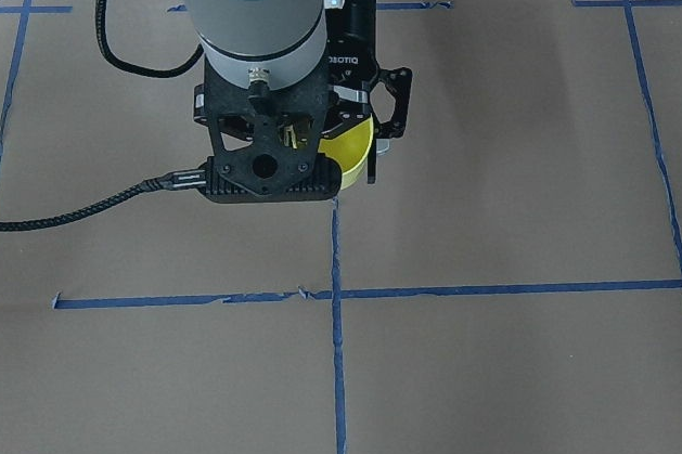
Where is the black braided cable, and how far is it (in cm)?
(180, 179), 44.6 cm
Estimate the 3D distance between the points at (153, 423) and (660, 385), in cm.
53.9
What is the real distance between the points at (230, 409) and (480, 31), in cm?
56.9
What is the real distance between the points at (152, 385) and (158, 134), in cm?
30.1
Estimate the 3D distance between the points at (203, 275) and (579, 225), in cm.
43.8
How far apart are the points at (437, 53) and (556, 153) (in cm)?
20.2
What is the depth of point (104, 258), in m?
0.842
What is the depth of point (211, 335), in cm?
81.1
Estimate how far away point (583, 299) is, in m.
0.846
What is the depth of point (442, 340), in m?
0.819
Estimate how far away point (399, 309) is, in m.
0.828
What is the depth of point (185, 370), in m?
0.791
